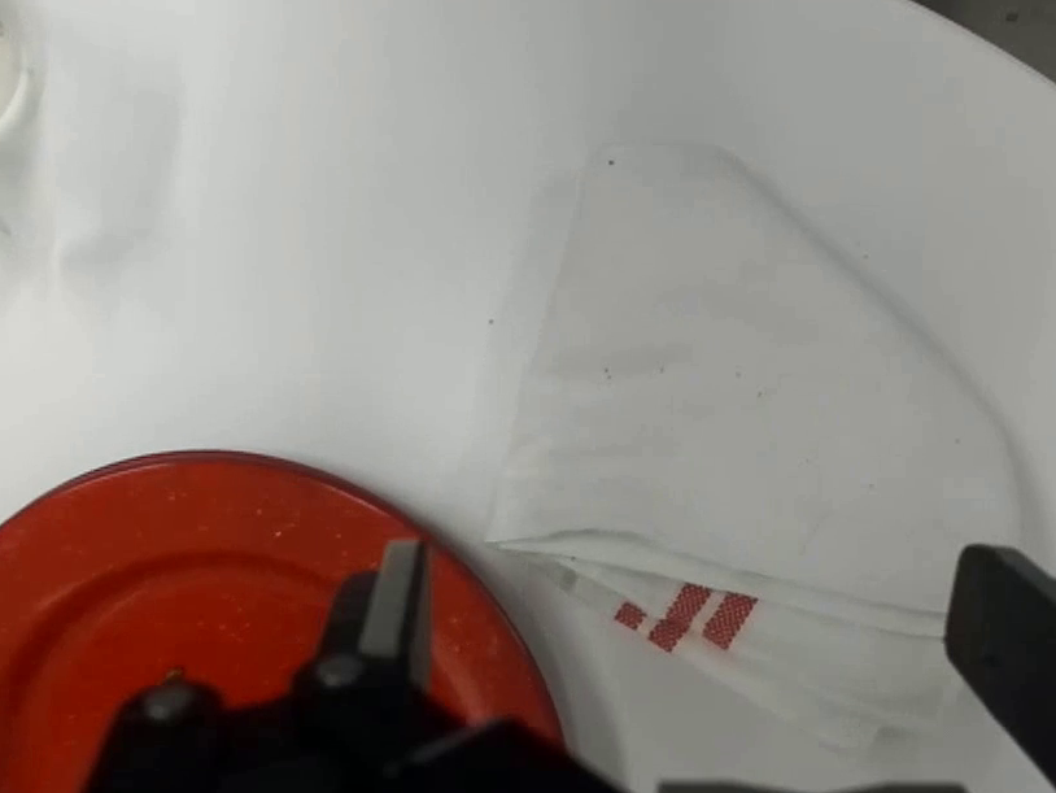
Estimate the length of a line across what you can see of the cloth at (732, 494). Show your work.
Actual size ≈ 15.3 cm
Edges: (646, 634), (865, 278)
Size in pixels = √((865 - 646)² + (634 - 278)²) = 418 px
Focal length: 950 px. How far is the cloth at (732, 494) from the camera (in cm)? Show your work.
Distance from the camera = focal length · actual size / size in pixels = 950 · 15.3 / 418 = 34.8 cm
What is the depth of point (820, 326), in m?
0.345
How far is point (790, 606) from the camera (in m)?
0.356
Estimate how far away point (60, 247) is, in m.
0.372
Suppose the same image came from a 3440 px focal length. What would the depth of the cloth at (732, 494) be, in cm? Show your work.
Distance from the camera = focal length · actual size / size in pixels = 3440 · 15.3 / 418 = 125.9 cm
